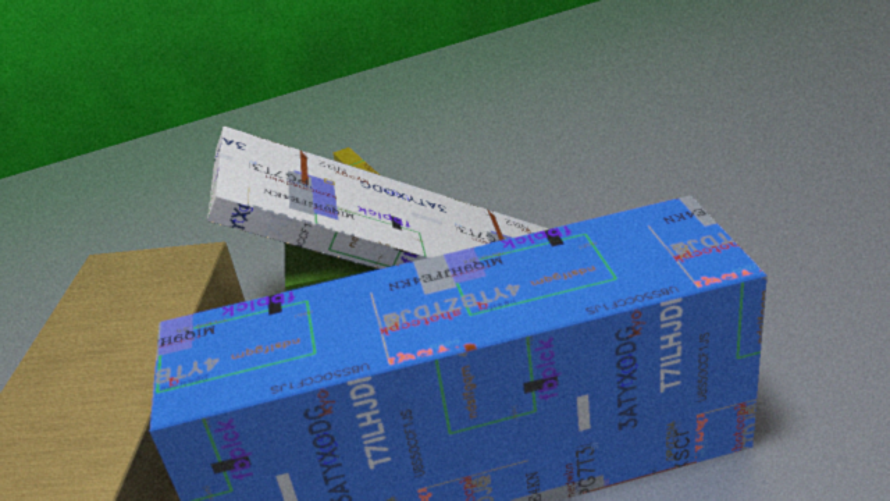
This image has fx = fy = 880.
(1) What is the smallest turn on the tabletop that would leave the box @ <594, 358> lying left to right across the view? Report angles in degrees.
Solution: 13 deg
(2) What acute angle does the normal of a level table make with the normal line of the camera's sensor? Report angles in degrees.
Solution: 56 deg
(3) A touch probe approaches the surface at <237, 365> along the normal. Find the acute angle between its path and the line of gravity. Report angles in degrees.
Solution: 0 deg
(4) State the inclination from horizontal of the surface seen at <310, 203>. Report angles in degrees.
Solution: 32 deg
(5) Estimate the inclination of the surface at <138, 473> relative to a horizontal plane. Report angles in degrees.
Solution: 90 deg
